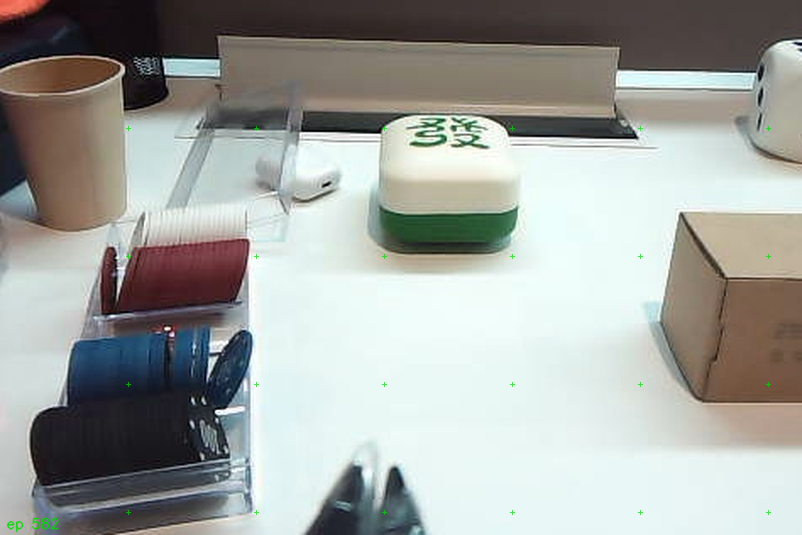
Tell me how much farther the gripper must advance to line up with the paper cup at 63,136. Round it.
0.34 metres
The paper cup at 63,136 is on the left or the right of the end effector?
Left
